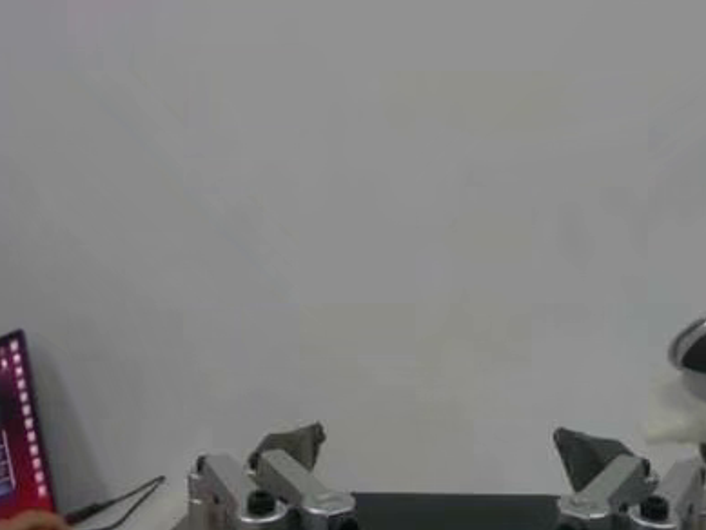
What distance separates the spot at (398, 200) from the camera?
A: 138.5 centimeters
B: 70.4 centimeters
B
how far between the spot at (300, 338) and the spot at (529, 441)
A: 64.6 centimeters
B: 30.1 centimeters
B
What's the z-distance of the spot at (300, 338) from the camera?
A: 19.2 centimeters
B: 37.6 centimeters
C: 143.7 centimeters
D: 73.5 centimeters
D
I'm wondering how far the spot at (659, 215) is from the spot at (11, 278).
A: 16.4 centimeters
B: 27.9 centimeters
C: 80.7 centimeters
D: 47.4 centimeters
C
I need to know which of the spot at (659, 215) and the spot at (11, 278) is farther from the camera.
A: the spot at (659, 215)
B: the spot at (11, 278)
B
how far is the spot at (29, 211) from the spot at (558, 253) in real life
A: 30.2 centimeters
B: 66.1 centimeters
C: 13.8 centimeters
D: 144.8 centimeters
B
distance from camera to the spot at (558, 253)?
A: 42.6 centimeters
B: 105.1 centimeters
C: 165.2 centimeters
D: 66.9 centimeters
D
